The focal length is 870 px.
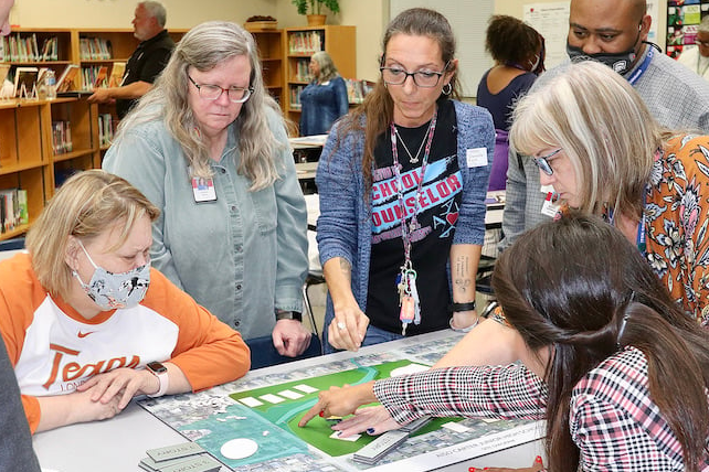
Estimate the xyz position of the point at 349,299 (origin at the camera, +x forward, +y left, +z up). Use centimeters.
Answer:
(221, 1, -16)

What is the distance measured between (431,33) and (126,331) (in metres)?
1.08

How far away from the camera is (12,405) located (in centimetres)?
88

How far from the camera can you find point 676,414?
1.16 metres

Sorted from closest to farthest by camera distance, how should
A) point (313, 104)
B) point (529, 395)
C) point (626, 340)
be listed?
point (626, 340), point (529, 395), point (313, 104)

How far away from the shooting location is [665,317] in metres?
1.29

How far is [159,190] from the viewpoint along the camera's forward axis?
2.27 metres

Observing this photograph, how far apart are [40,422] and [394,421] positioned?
693 millimetres

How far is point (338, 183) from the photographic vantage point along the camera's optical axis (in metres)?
2.37

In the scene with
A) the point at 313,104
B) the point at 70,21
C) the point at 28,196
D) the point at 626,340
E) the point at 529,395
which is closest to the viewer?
the point at 626,340

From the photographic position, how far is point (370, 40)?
10247mm

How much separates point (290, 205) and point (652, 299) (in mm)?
1407

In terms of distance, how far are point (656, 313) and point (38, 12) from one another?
976 cm

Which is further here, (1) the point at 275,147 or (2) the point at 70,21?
(2) the point at 70,21

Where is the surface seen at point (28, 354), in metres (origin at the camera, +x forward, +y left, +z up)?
(1.77, 0.67, -0.24)

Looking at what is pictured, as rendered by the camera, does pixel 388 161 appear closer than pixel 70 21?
Yes

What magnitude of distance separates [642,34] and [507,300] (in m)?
1.53

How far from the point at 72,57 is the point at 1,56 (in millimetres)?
833

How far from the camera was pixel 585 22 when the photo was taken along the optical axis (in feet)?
8.14

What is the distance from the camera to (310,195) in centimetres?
543

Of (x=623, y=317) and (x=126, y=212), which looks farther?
(x=126, y=212)

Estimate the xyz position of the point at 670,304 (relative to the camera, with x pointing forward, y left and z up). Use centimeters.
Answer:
(130, -47, -10)

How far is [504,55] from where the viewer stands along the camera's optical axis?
4.86 meters
